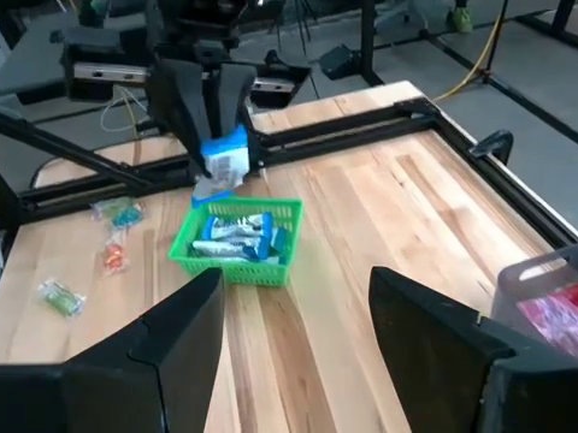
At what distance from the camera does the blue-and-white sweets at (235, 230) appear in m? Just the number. 0.492
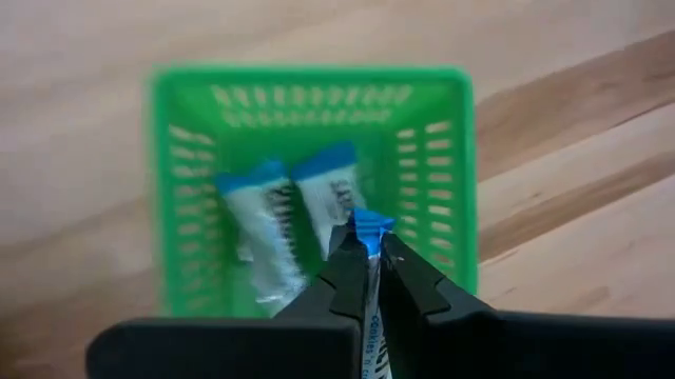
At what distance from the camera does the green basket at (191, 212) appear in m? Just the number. 0.128
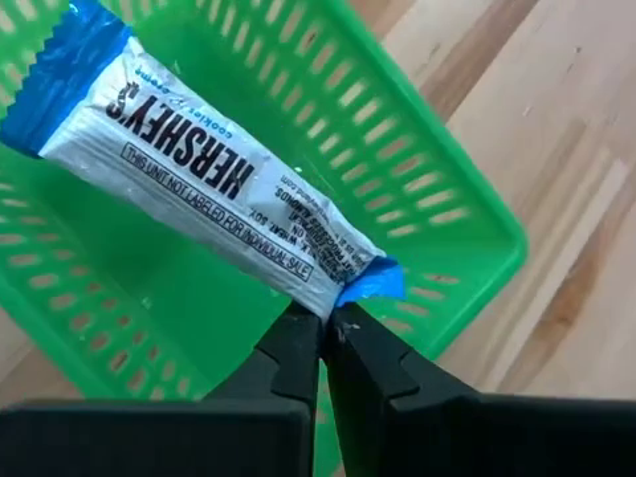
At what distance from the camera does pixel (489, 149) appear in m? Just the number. 0.199
